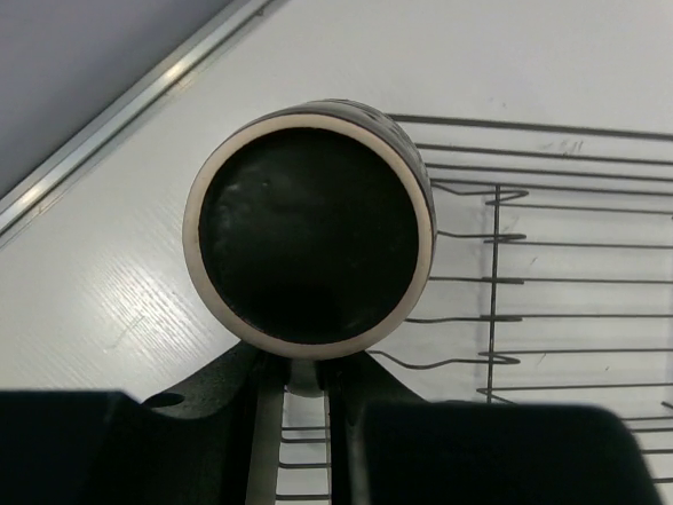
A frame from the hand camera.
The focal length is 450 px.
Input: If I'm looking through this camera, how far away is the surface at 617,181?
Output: approx. 16.0in
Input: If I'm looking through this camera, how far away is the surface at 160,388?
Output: approx. 13.6in
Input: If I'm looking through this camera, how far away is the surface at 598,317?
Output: approx. 16.0in
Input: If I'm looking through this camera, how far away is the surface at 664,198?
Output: approx. 16.3in
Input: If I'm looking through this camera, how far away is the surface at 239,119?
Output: approx. 13.9in
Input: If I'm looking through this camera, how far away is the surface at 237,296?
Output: approx. 3.5in
